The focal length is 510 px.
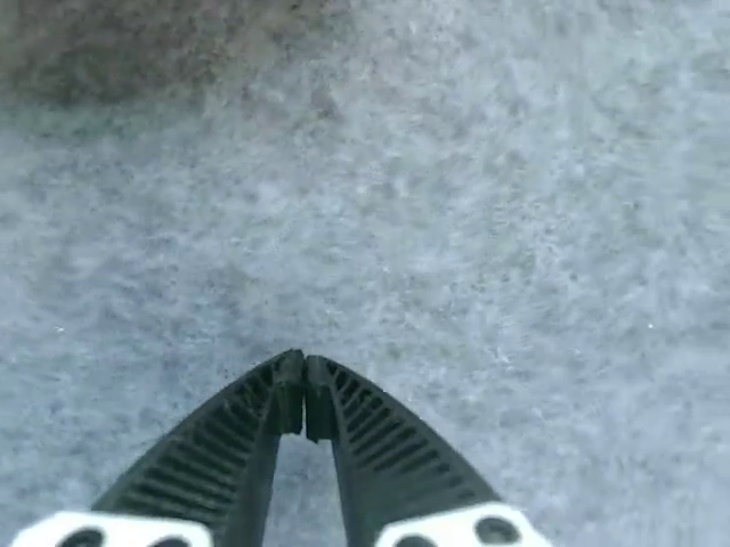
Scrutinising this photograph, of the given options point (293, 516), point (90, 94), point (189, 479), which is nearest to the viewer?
point (189, 479)

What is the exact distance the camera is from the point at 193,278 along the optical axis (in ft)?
0.47

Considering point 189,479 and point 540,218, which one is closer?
point 189,479

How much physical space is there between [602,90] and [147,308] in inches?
5.52

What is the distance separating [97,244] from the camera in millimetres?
148

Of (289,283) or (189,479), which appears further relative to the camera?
(289,283)

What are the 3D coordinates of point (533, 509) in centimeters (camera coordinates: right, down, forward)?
(4.0, 5.9, 13.0)

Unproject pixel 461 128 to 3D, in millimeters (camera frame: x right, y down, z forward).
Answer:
(25, -41, 145)

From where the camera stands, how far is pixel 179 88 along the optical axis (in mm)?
152

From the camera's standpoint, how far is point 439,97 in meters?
0.15

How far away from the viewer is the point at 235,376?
13.9 cm

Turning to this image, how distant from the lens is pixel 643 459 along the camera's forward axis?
0.428ft

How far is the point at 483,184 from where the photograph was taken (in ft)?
0.47

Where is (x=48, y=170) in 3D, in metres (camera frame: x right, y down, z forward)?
(-0.096, -0.031, 0.152)

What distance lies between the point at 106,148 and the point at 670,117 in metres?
0.16

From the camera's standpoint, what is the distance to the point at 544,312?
0.14 meters

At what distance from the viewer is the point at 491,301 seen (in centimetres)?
13.9

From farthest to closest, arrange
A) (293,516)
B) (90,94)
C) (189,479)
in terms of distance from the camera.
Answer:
(90,94) > (293,516) > (189,479)

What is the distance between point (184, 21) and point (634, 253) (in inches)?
5.75

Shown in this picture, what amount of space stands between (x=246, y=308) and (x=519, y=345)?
74 millimetres

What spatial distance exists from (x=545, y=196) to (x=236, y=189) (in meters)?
0.09
